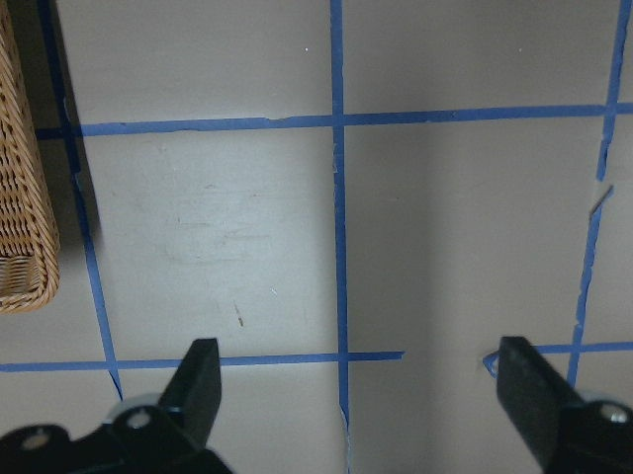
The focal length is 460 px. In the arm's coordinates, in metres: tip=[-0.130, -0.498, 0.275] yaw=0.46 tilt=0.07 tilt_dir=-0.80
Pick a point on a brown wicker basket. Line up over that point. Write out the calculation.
Brown wicker basket: pixel (38, 237)
Where the gripper would land: (336, 195)
Offset right in the image: about -0.244 m
Offset up in the image: about -0.017 m
Image right, in the arm's axes = (cos(yaw), sin(yaw)) = (cos(0.46), sin(0.46)) = (0.896, 0.444)
Image up, in the arm's axes = (-sin(yaw), cos(yaw)) = (-0.444, 0.896)
Move = offset right * image right + offset up * image up = -0.244 * (0.896, 0.444) + (-0.017) * (-0.444, 0.896) = (-0.211, -0.124) m
New position = tip + move = (-0.130, -0.498) + (-0.211, -0.124) = (-0.341, -0.622) m
Length of the move = sqrt((-0.211)^2 + (-0.124)^2) = 0.245 m
Lined up before the move (within 0.02 m)? 0.245 >= 0.02, so no
